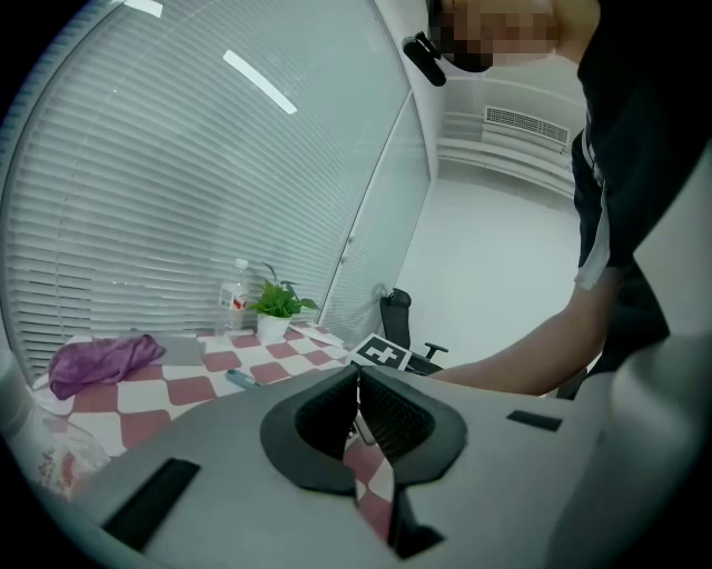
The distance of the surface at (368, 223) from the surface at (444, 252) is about 45.6 in.
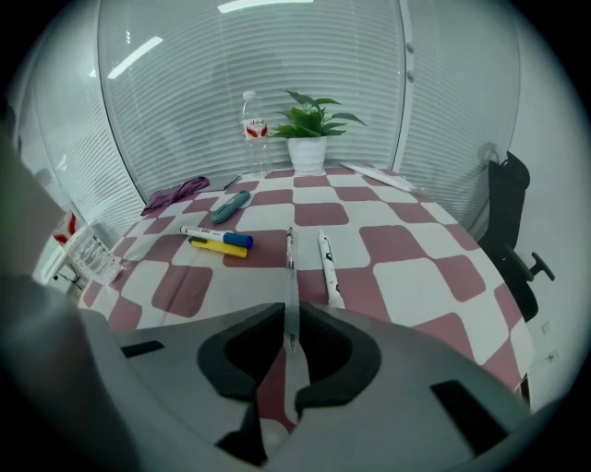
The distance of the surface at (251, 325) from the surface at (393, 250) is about 6.9 in.
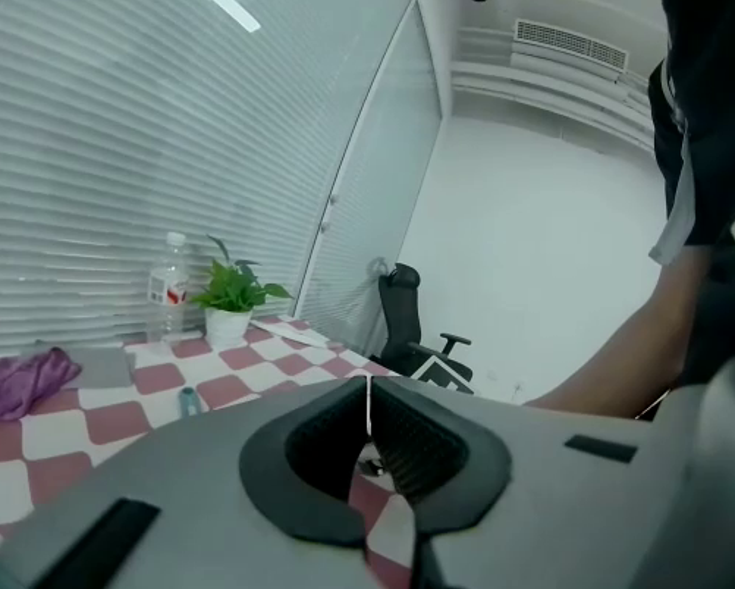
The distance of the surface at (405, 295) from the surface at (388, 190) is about 32.9 in.
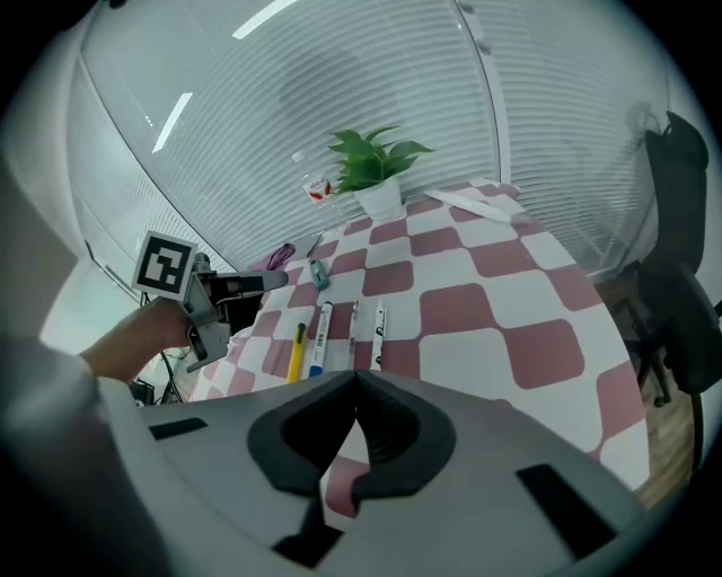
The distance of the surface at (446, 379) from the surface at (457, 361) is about 0.9 in.
